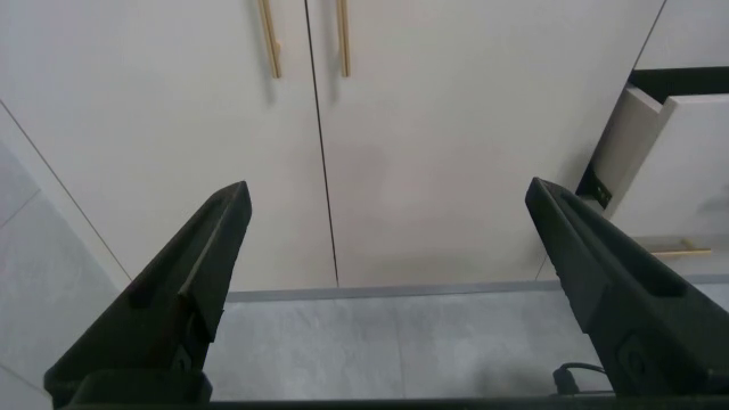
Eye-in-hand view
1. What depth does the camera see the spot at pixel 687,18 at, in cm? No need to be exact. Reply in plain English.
It's 43cm away.
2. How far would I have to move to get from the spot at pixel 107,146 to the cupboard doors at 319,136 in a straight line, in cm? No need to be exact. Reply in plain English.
Roughly 29cm.
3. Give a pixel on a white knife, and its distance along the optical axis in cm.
I'd need a view that shows the white knife, and this one doesn't.
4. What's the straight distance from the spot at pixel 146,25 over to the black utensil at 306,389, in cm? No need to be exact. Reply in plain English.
This photo doesn't show any black utensil.
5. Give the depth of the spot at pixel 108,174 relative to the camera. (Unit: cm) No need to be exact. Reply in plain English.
I'd say 54cm.
